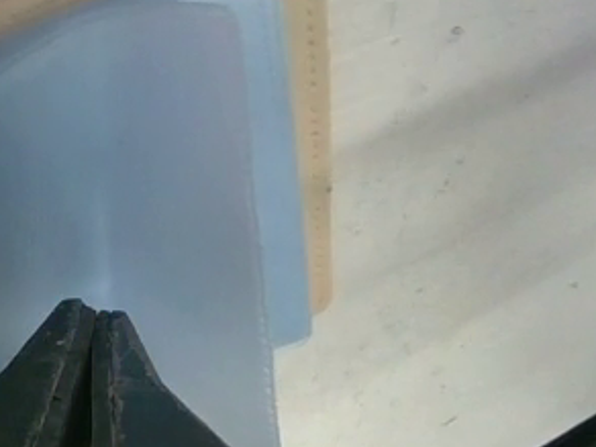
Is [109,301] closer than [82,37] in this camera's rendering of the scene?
No

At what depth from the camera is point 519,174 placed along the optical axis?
24.2 cm

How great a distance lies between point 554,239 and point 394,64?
0.11m

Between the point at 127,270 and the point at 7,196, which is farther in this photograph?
the point at 127,270

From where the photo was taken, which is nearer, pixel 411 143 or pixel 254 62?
pixel 254 62

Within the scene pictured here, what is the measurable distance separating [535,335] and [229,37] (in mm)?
187

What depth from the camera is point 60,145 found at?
0.14 m

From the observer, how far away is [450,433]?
1.021ft

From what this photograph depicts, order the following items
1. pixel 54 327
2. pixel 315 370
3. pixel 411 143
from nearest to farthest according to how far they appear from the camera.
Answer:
pixel 54 327, pixel 411 143, pixel 315 370

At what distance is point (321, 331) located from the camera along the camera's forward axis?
230mm

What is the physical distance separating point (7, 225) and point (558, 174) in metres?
0.16

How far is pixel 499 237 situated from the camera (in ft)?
0.83

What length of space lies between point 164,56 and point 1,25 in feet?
0.10

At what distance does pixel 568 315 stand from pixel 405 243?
103 mm

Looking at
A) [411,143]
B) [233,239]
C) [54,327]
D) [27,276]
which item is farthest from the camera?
[411,143]

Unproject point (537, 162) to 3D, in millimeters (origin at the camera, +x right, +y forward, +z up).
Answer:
(60, 244, 16)

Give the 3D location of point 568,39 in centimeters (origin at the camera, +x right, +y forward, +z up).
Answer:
(6.1, 22.1, 4.3)

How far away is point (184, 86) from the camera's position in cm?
15.2

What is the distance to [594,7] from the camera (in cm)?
22.0

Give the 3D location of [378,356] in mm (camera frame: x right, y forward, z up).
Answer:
(21, 254, -37)

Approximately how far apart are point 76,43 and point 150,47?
13 millimetres

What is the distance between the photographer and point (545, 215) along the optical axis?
26.3 cm

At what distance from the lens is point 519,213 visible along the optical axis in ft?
0.83
